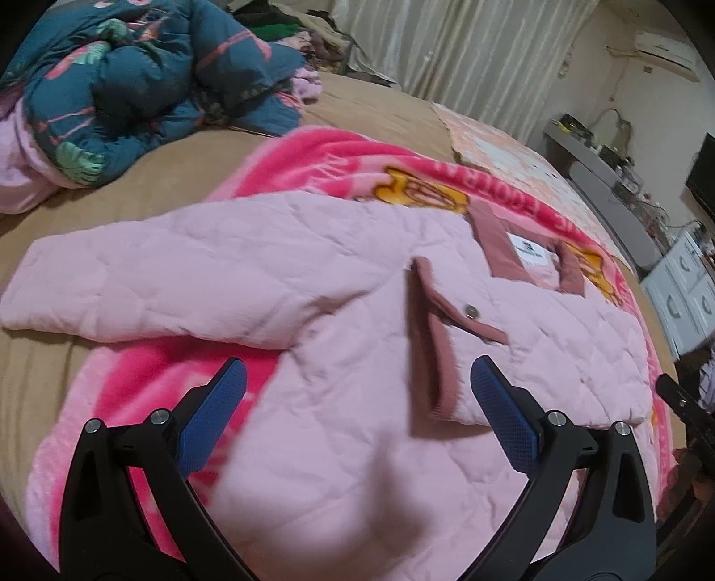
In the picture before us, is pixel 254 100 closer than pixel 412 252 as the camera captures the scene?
No

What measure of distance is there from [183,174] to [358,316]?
38.2cm

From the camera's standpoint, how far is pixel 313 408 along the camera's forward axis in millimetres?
162

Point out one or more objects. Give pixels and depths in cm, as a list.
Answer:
- metal snap (469, 311): 20.2 cm

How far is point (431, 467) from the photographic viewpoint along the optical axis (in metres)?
0.152

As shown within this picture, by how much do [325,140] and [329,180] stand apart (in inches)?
5.05

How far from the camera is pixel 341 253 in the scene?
0.813 ft

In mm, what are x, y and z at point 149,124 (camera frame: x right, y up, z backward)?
(-432, 333, -376)

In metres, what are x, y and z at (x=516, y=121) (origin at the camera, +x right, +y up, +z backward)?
(1.539, 1.572, -1.981)

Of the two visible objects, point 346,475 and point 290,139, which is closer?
point 346,475

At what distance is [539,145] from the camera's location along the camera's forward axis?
212.4 centimetres

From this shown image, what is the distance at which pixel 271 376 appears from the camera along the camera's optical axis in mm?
193

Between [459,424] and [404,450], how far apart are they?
49 millimetres

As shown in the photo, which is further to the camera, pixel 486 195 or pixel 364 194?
pixel 486 195

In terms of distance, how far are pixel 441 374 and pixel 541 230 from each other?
0.499m

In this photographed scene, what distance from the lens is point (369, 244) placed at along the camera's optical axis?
26.6 centimetres

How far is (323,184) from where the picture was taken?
36.0 centimetres

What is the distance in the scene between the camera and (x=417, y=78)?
1.837 metres
